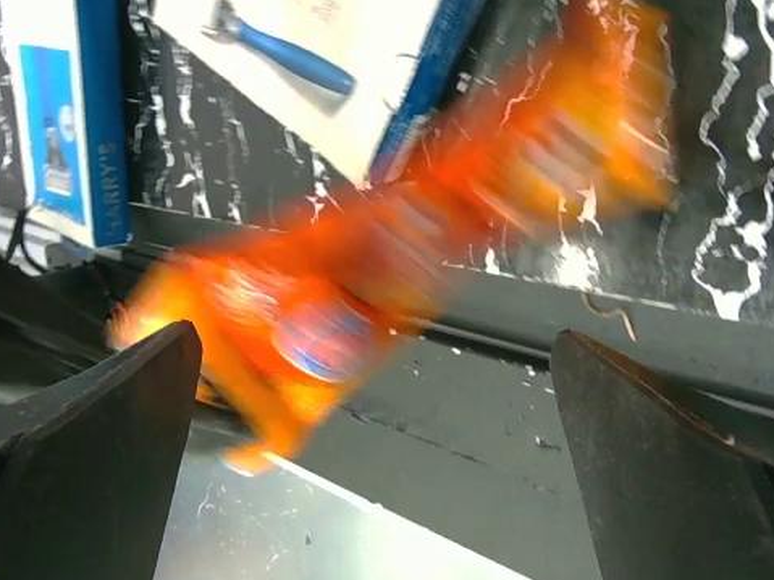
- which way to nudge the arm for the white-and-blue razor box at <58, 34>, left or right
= left
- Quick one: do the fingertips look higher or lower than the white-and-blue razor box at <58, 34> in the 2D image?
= lower
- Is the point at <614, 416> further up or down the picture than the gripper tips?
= down
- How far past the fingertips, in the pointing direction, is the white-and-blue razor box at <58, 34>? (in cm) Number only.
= 33.9
